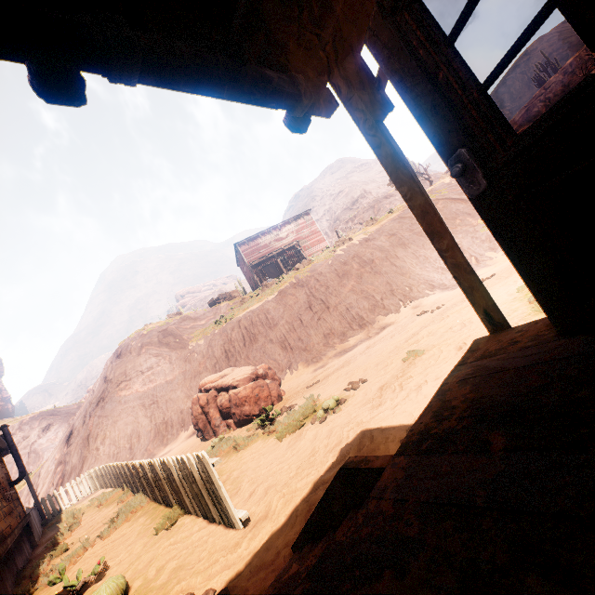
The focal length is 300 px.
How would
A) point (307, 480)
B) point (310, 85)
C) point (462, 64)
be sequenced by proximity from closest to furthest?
1. point (462, 64)
2. point (310, 85)
3. point (307, 480)

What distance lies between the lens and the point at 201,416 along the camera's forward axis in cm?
1091

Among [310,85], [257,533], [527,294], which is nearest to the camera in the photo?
[310,85]

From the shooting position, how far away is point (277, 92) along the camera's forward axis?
2258mm

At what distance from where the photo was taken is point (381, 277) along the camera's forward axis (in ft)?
54.7

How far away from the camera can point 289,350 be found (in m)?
15.9

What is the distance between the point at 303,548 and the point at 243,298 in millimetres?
22976

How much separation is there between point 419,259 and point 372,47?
16036 millimetres

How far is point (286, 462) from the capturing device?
4895 mm

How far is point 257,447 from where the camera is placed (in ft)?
21.4

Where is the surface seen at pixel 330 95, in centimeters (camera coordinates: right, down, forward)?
(31, -187, 276)

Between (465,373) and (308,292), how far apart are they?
15.5 m

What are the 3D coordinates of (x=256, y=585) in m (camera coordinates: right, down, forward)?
(-0.37, 2.57, 2.66)

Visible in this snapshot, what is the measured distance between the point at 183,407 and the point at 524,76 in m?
109

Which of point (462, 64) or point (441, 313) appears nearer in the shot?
point (462, 64)

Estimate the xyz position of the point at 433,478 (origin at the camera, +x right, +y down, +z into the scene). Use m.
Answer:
(0.54, 0.71, 1.17)

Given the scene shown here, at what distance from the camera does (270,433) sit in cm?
695

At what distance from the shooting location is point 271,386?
1050 centimetres

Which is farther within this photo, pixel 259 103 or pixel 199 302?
pixel 199 302

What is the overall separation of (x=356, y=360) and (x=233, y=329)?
9714mm

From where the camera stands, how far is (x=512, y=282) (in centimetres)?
841

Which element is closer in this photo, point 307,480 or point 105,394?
point 307,480

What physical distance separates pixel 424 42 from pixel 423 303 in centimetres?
1339
